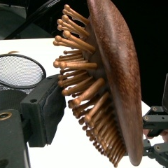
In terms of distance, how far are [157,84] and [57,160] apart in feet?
3.376

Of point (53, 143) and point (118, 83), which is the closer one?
point (118, 83)

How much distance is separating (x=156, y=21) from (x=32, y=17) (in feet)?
2.577

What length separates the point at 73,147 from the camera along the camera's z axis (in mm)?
316

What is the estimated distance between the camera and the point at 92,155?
0.317 metres

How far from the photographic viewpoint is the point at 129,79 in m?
0.079

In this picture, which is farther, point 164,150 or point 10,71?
point 10,71

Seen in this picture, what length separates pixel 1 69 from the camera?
0.290 metres

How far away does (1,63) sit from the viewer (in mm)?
286

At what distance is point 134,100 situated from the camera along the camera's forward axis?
0.264ft

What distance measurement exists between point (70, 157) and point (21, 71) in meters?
0.192

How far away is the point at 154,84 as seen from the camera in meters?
1.121

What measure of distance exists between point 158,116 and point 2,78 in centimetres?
27.5

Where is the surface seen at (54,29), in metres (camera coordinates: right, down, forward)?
(-0.235, -0.445, 1.272)

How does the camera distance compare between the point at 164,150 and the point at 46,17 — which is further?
the point at 46,17

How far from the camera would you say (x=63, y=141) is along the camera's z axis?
0.317 meters

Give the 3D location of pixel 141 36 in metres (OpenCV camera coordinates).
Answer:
(0.429, -0.356, 1.093)
